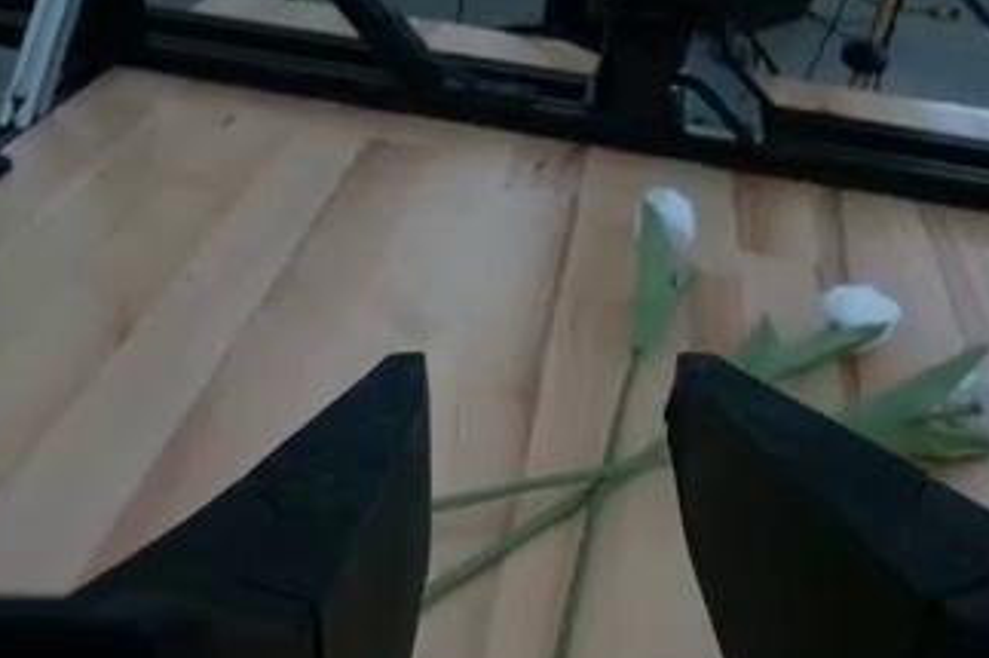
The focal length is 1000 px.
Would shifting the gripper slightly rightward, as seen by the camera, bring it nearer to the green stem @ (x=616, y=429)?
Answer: yes
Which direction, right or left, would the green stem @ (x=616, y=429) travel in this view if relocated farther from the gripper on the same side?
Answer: right
